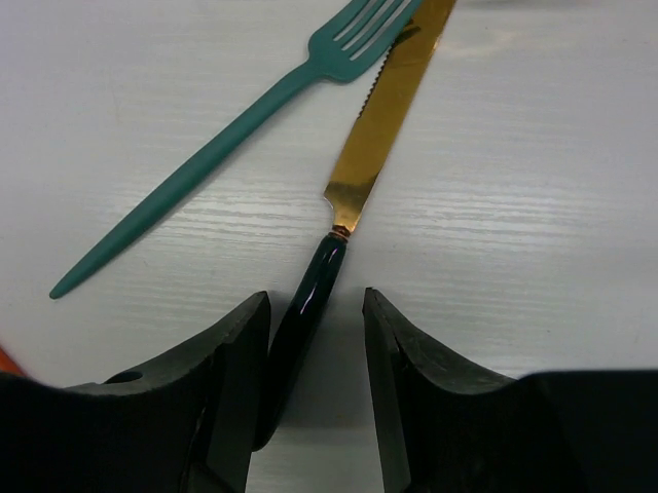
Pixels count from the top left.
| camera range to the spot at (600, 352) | 146 mm |
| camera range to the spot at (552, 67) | 146 mm |
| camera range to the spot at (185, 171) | 146 mm |
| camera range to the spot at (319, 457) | 148 mm |
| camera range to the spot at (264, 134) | 149 mm |
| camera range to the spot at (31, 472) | 34 mm |
